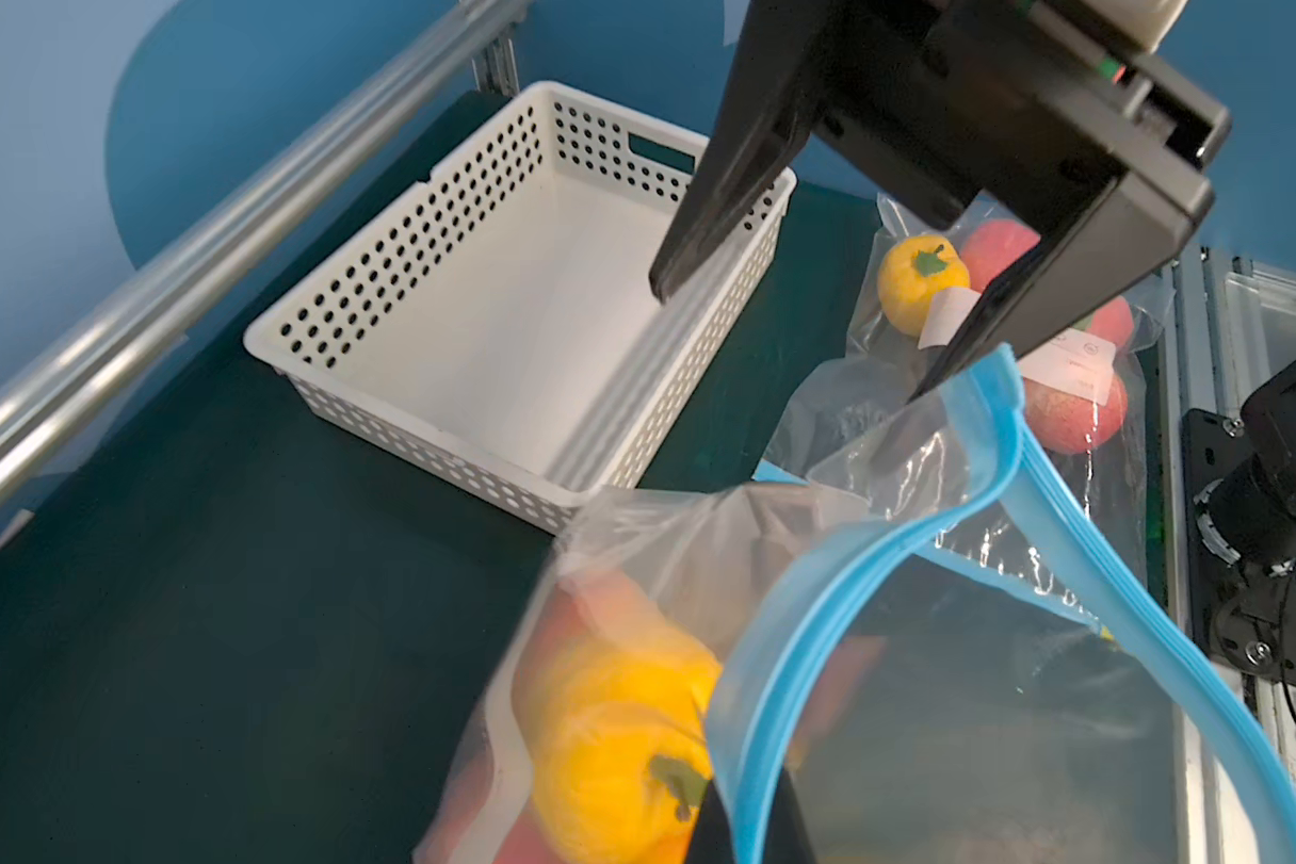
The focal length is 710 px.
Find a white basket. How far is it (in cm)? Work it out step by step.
Pixel: (398, 245)
Opposite edges: (393, 201), (697, 380)
Size in pixels = √((697 − 393)² + (380 − 201)²) = 353 px
Real size ≈ 24.5 cm
Depth = focal length × real size ÷ size in pixels = 710 × 24.5 ÷ 353 = 49.3 cm
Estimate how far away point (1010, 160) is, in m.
0.17
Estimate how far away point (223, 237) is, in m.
0.48
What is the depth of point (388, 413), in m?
0.42
